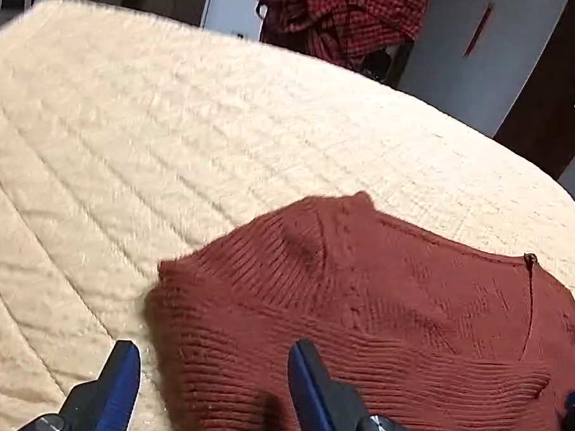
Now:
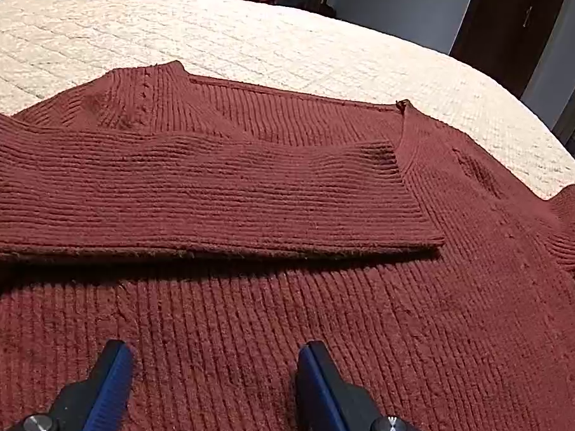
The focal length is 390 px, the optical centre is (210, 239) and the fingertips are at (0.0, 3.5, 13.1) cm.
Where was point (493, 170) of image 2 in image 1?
out of view
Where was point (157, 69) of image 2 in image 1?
[352, 204]
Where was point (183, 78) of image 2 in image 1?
[375, 219]
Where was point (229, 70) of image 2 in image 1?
[377, 186]
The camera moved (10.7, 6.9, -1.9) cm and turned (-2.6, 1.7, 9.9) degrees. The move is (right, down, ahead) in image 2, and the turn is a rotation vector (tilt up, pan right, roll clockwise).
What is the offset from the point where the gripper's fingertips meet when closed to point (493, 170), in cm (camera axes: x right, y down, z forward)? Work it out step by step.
Same point in image 1: out of view, so can't triangulate
Depth ~ 23.6 cm
Right of the camera ~ 21.5 cm
Down from the camera ~ -5.3 cm
From the fingertips = (right, down, depth) - fingertips = (21.5, -5.3, 23.6) - (0.0, 3.5, 13.1) = (21.5, -8.8, 10.5) cm
If I closed now, would that point be between the fingertips? no
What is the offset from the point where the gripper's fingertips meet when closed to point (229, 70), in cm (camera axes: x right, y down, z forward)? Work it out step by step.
Same point in image 1: (377, 186)
Lens distortion: too large to triangulate
Depth ~ 28.7 cm
Right of the camera ~ 1.4 cm
Down from the camera ~ -13.4 cm
From the fingertips = (right, down, depth) - fingertips = (1.4, -13.4, 28.7) - (0.0, 3.5, 13.1) = (1.4, -16.9, 15.6) cm
If I closed now, would that point be between the fingertips? no
